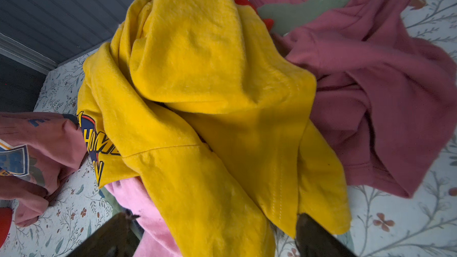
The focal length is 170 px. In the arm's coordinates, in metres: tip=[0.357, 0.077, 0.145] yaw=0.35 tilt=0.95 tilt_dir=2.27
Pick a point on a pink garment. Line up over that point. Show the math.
Pink garment: pixel (389, 101)
Where the gripper would land: (240, 215)
Gap right in the image ≈ 0.126 m
Gap up in the image ≈ 0.079 m
Image right, in the arm's axes = (cos(yaw), sin(yaw)) = (cos(0.35), sin(0.35)) = (0.939, 0.343)
Image up, in the arm's axes = (-sin(yaw), cos(yaw)) = (-0.343, 0.939)
Move = gap right × image right + gap up × image up = 0.126 × (0.939, 0.343) + 0.079 × (-0.343, 0.939) = (0.091, 0.117) m
New position = tip + move = (0.357, 0.077) + (0.091, 0.117) = (0.448, 0.194) m
Length of the move = √(0.091² + 0.117²) = 0.148 m
Lined up already (within 0.02 m)? 0.148 ≥ 0.02, so no
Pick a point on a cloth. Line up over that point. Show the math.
Cloth: pixel (228, 92)
Where the gripper would land: (240, 215)
Gap right in the image ≈ 0.012 m (measured parallel to the ground, though from here the point appears left of the landing spot)
Gap up in the image ≈ 0.082 m
Image right, in the arm's axes = (cos(yaw), sin(yaw)) = (cos(0.35), sin(0.35)) = (0.939, 0.343)
Image up, in the arm's axes = (-sin(yaw), cos(yaw)) = (-0.343, 0.939)
Move = gap right × image right + gap up × image up = 0.012 × (0.939, 0.343) + 0.082 × (-0.343, 0.939) = (-0.017, 0.081) m
New position = tip + move = (0.357, 0.077) + (-0.017, 0.081) = (0.340, 0.158) m
Length of the move = √((-0.017)² + 0.081²) = 0.083 m
Lined up already (within 0.02 m)? 0.083 ≥ 0.02, so no
